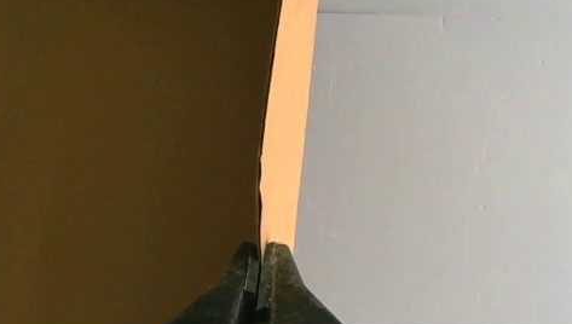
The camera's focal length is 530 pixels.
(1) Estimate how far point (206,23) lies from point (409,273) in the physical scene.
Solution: A straight line from point (409,273) to point (206,23) would be 44.5 cm long.
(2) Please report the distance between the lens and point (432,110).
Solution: From the lens, point (432,110) is about 58.5 cm away.
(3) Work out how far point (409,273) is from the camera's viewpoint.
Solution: Relative to the camera, point (409,273) sits at a depth of 58.6 cm.
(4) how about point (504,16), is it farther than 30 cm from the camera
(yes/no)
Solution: Yes.
